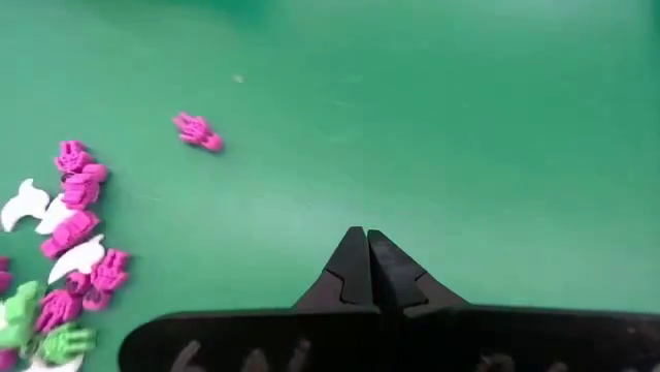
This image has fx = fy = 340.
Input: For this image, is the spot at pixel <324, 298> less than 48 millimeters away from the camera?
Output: no
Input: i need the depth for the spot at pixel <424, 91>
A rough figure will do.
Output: It's about 234 millimeters away.
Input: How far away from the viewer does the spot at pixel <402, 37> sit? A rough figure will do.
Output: I'd estimate 251 millimeters.
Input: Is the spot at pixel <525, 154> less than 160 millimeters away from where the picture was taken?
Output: no
